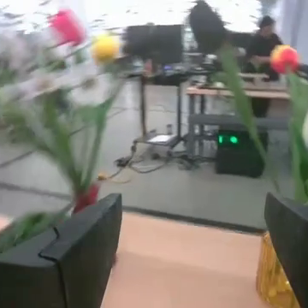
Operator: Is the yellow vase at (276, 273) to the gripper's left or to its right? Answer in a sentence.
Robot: In this image, the yellow vase at (276, 273) sits on the gripper's right.
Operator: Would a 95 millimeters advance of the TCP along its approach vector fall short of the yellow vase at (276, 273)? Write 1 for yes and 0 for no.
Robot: 1
